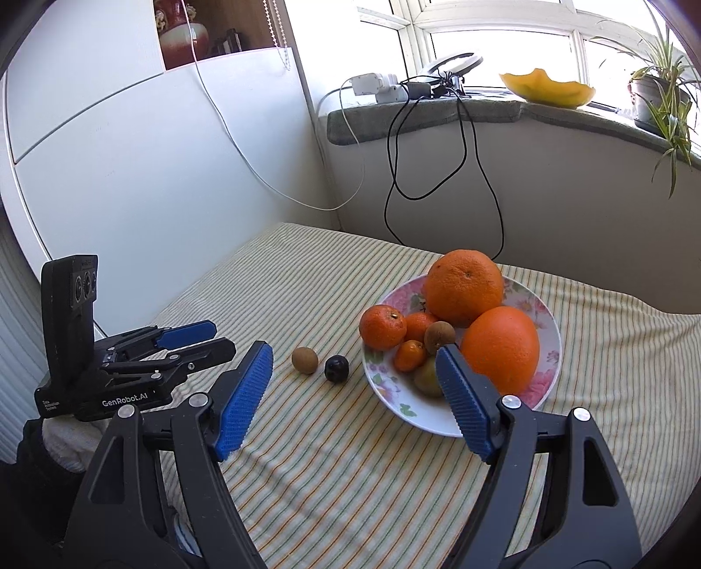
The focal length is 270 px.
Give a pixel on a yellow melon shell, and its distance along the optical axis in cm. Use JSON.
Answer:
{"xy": [547, 89], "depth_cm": 25.0}

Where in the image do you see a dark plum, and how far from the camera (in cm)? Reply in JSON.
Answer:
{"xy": [336, 369], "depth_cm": 22.9}

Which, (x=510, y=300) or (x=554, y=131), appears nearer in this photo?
(x=510, y=300)

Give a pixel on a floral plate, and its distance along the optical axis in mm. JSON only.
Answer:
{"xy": [549, 345], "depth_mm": 176}

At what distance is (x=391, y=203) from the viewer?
578 mm

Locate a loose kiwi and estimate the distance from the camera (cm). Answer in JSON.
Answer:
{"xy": [304, 360], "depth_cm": 24.4}

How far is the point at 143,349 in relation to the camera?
0.183 metres

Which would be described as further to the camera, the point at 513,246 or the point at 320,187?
the point at 320,187

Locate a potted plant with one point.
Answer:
(657, 96)

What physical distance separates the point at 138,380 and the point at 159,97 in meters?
0.447

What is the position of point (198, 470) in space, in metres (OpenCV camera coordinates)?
(-0.036, 0.046, 0.043)

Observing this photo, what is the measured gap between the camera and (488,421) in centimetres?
6.3

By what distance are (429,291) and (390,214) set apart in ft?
1.308

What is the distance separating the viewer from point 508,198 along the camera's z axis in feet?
1.350

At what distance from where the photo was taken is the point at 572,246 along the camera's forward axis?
0.370m

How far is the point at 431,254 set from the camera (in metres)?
0.357

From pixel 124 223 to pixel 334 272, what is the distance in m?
0.358

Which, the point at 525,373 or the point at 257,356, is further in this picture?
the point at 525,373

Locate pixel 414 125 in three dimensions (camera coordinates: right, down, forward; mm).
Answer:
(114, -276, 429)

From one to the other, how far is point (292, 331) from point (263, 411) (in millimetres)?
103

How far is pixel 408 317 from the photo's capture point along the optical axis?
0.233 meters

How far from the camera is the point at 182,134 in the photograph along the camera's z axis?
34.9 centimetres
